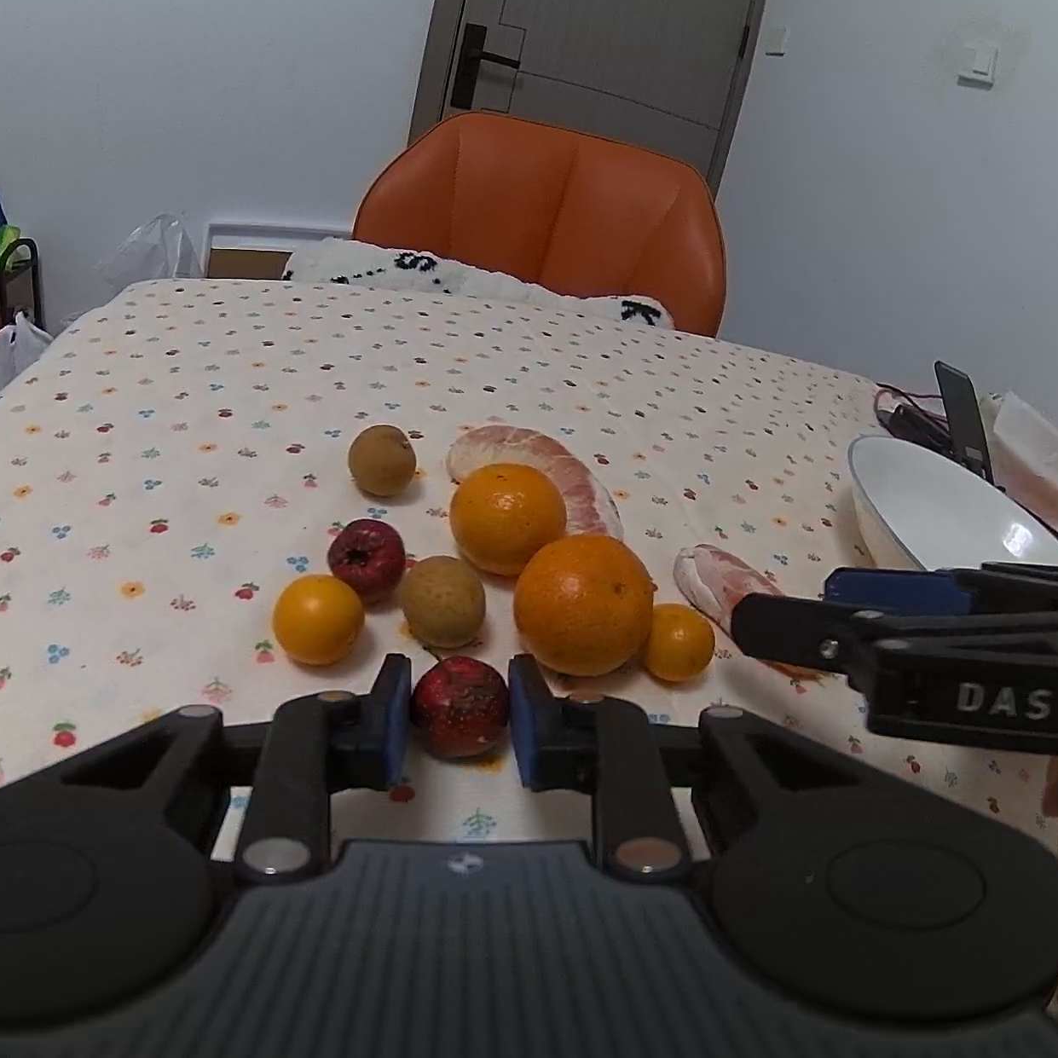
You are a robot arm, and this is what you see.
what's the camera-frame offset from the bowl located at (927, 513) to the brown fruit located at (382, 459) (left/right, up/down, forward/back)?
(a) left by 31 centimetres, then up by 2 centimetres, then back by 7 centimetres
(b) right by 31 centimetres, then up by 2 centimetres, then back by 7 centimetres
Answer: (a)
Quick one: is the brown fruit located at (382, 459) closer to the lens than the red fruit located at (462, 694), or farther?
(a) closer
(b) farther
Answer: (b)
Which side of the image would the red fruit located at (462, 694) move toward on its way to the bowl located at (927, 513), the left or the right?
(a) right
(b) left
Answer: (a)
Would a 1 centimetre gap between the fingers be too small for the brown fruit located at (382, 459)?
(a) No
(b) Yes
Answer: (b)
Starting at the red fruit located at (462, 694) in the picture, would you move down or up to reach the bowl located at (927, 513)?
(a) up
(b) down
Answer: (a)
